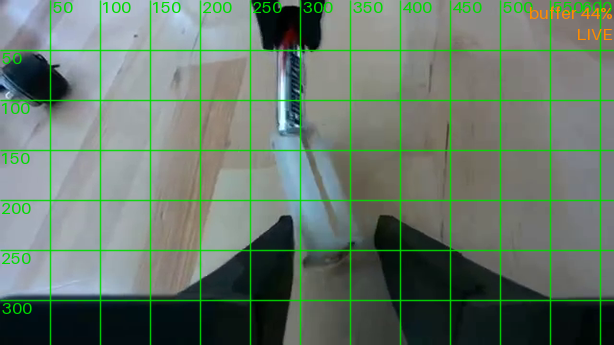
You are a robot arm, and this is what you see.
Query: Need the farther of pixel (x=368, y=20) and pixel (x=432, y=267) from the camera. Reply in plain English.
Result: Pixel (x=368, y=20) is more distant.
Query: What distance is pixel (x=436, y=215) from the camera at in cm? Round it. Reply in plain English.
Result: Roughly 11 centimetres from the viewpoint.
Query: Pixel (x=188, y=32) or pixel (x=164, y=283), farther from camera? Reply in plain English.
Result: Pixel (x=188, y=32) is the more distant one.
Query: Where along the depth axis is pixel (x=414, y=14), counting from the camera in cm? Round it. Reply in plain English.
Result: Roughly 16 centimetres.
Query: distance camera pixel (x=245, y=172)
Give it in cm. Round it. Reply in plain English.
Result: It's roughly 14 centimetres from the lens.
